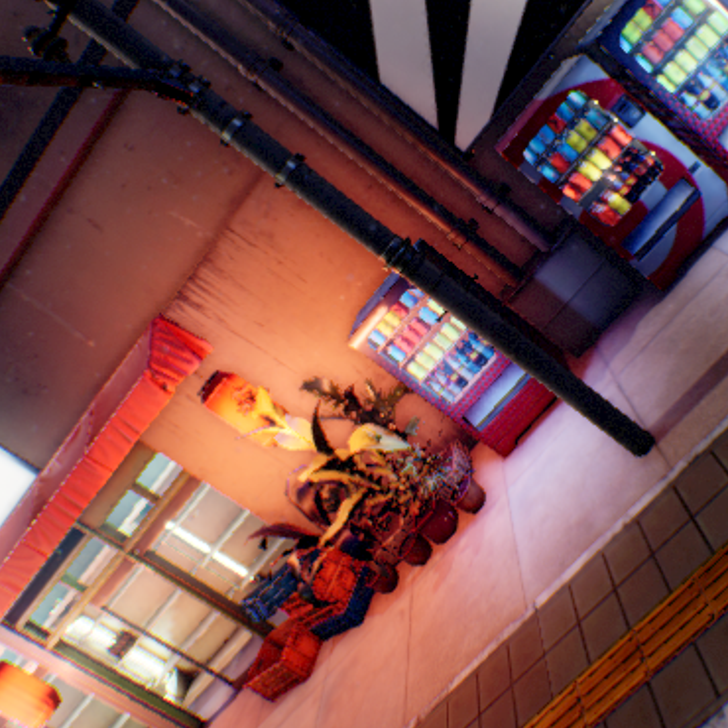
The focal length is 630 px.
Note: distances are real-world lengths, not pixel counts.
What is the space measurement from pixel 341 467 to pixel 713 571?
3.78 metres

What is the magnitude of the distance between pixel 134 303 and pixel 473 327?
4.73 m

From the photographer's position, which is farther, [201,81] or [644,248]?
[644,248]

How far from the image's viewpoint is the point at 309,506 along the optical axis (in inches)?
286

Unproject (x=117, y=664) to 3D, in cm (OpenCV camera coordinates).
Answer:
(-408, 499, 1216)

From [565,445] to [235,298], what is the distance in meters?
3.87

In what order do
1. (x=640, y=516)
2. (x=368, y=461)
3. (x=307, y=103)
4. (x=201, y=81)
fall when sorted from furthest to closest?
(x=368, y=461), (x=307, y=103), (x=640, y=516), (x=201, y=81)

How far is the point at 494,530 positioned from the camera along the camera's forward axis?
596cm

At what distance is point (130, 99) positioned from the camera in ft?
22.1

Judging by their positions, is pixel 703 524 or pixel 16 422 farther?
pixel 16 422

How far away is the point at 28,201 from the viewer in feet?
23.0

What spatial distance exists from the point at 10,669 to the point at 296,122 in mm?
7604

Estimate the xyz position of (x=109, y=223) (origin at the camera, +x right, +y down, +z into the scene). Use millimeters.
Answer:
(-2788, -1621, 7308)

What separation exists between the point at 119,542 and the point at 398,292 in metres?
5.34

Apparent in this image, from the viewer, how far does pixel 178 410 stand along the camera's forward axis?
25.7ft

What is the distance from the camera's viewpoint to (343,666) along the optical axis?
23.4ft

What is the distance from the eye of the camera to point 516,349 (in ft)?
14.4

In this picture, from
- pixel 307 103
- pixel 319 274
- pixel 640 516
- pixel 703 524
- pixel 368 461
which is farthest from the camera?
pixel 368 461

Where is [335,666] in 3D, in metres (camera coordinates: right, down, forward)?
(-0.24, 3.17, 7.33)

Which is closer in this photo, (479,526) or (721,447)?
(721,447)

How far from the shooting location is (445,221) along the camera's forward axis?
617 centimetres

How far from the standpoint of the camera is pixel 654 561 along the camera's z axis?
12.9 feet

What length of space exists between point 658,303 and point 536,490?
2.10 meters
